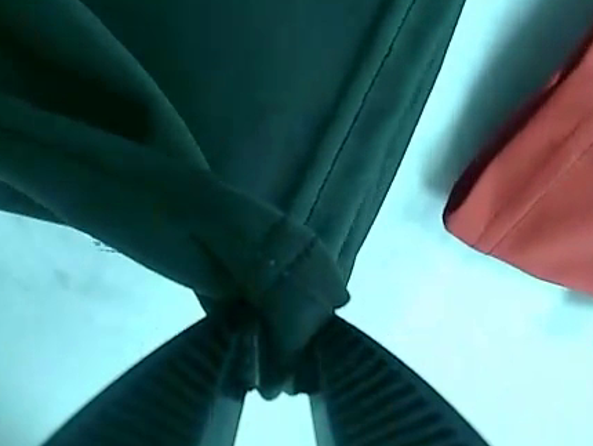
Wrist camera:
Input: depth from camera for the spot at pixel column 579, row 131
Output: ~16.2 centimeters
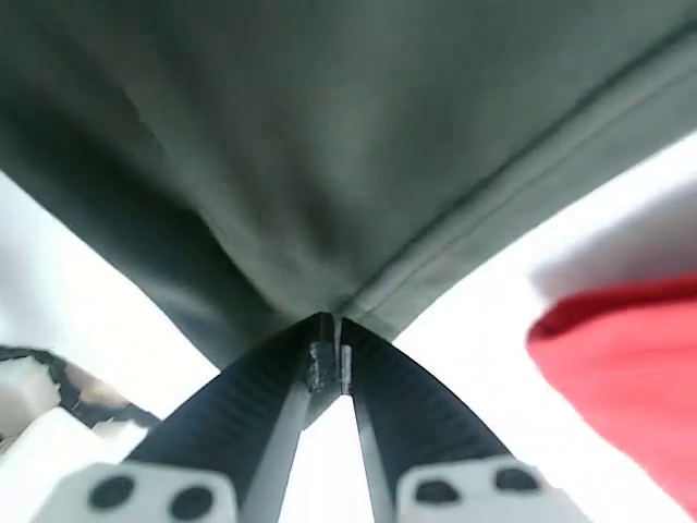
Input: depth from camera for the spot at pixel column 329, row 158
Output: ~11.9 centimeters
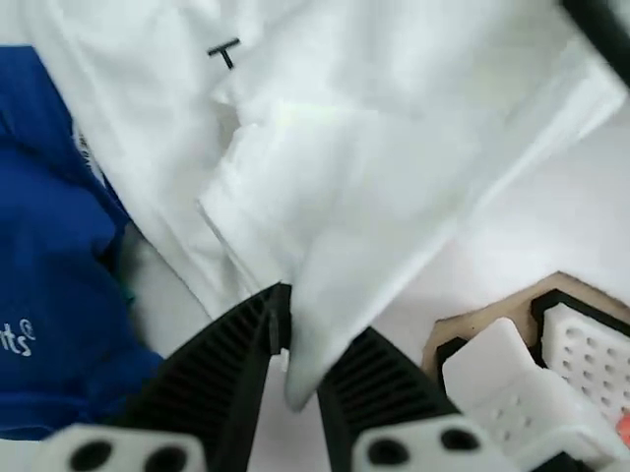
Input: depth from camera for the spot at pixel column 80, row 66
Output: ~21.0 centimeters
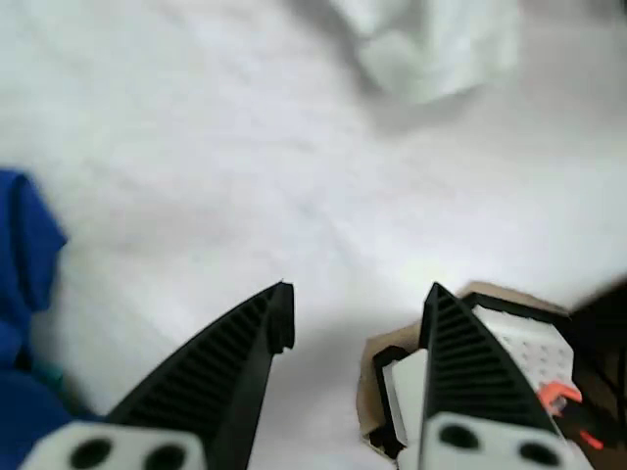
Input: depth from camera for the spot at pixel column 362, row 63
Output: ~18.0 centimeters
